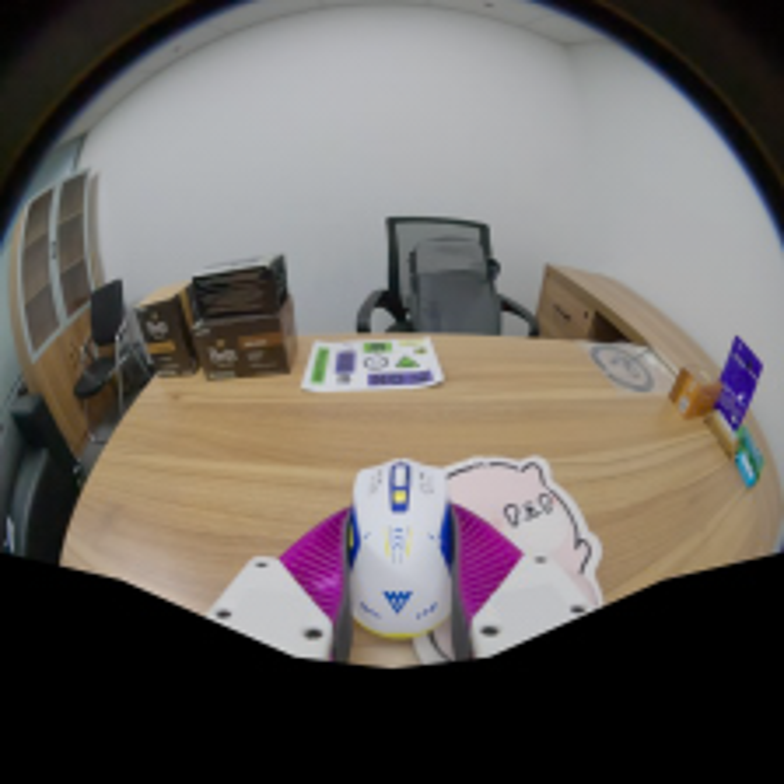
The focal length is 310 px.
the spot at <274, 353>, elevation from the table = 1.6 inches
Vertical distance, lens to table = 10.2 inches
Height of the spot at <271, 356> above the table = 1.4 inches
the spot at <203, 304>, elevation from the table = 5.0 inches
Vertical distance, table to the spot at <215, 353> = 2.0 inches
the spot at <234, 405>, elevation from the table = 0.0 inches
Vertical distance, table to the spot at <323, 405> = 0.0 inches
